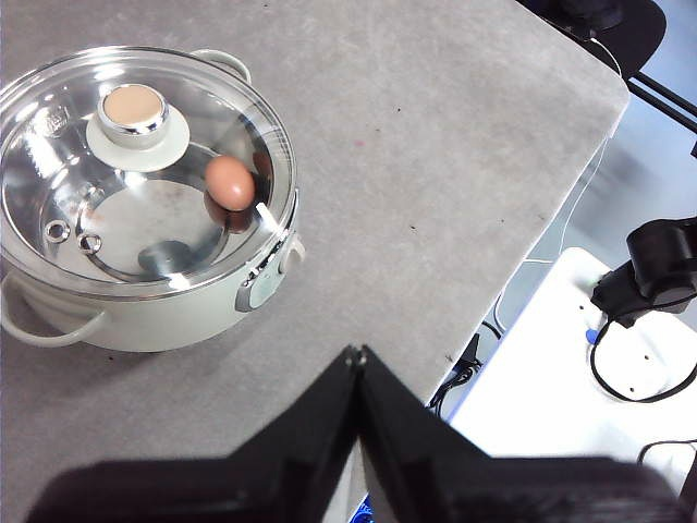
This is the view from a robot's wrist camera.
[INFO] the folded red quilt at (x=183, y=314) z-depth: not in this picture
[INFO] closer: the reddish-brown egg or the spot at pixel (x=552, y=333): the reddish-brown egg
